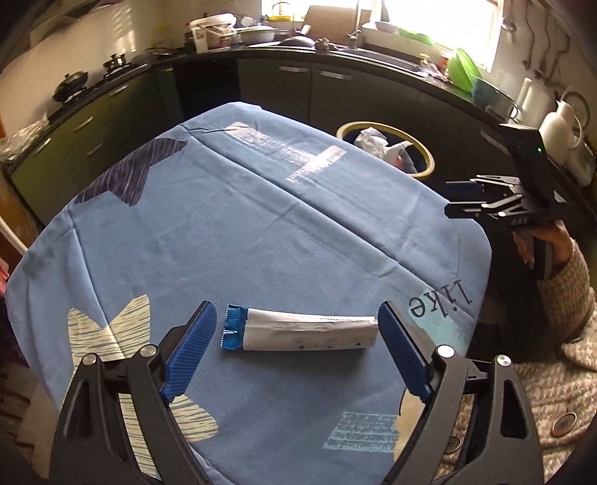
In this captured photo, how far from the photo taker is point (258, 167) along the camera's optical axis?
305mm

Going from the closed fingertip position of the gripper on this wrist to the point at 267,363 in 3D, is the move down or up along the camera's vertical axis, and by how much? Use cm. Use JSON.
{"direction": "down", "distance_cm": 6.2}

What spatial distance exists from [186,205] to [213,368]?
0.196 meters

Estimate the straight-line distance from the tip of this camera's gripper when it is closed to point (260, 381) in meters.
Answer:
0.085

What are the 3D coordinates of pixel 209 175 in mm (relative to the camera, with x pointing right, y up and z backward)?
(-122, 97, -296)

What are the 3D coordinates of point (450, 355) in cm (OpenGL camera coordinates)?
(5.7, -4.1, -6.3)

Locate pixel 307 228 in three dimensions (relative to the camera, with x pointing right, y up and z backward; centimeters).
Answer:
(1.2, 1.7, -24.6)

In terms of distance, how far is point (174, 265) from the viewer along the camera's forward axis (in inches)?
8.46

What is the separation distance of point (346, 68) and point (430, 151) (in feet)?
1.336

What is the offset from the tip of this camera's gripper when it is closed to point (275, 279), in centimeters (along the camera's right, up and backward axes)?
(-1.9, 0.2, -8.1)

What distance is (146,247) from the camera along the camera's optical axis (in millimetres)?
225

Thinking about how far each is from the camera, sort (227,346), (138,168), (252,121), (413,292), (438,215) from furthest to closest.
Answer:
(252,121), (138,168), (438,215), (413,292), (227,346)

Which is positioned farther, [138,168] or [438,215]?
[138,168]

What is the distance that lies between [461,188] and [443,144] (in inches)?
20.21

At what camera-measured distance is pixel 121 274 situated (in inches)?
8.03

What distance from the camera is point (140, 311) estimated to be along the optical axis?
184 mm

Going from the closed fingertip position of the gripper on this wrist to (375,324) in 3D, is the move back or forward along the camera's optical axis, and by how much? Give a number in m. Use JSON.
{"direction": "forward", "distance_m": 0.035}

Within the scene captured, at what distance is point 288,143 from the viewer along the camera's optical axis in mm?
343

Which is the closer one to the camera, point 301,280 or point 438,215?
point 301,280

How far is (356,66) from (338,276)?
732 millimetres

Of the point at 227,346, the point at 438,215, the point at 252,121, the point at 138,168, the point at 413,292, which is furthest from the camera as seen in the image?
the point at 252,121

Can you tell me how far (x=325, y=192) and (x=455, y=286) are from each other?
0.633ft

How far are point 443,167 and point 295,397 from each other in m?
0.829

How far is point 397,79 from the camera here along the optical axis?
1.753 ft

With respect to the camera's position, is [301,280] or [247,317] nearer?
[247,317]

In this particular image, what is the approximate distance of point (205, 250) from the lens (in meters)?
0.227

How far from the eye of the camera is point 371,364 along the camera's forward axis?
0.547ft
